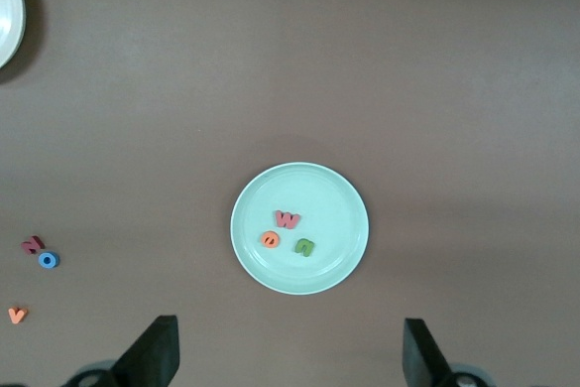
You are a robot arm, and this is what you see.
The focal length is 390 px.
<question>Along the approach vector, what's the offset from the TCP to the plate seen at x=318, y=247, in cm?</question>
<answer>~41.1 cm</answer>
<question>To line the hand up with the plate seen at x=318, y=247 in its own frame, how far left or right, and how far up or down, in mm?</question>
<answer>right: 13 mm / down: 80 mm</answer>
